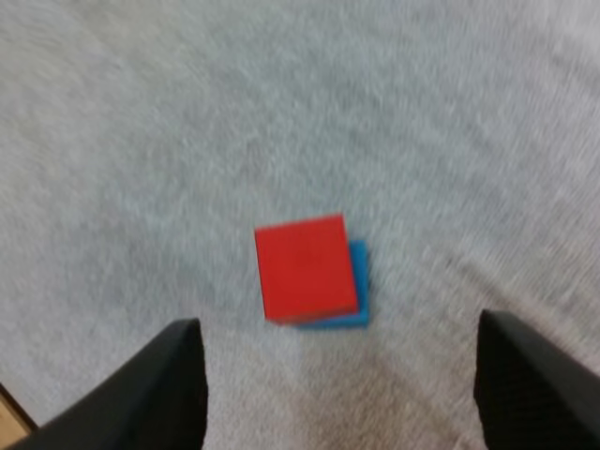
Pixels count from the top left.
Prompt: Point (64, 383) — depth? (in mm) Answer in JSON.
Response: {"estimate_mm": 314}

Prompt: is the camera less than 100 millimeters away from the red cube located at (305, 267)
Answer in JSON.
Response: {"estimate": false}

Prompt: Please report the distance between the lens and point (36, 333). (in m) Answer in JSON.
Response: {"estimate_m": 0.322}

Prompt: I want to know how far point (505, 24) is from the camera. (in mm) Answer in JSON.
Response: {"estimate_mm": 333}

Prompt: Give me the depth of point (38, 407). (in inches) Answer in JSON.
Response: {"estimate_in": 12.3}

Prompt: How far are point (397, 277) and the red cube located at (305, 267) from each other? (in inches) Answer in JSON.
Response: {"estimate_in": 2.8}

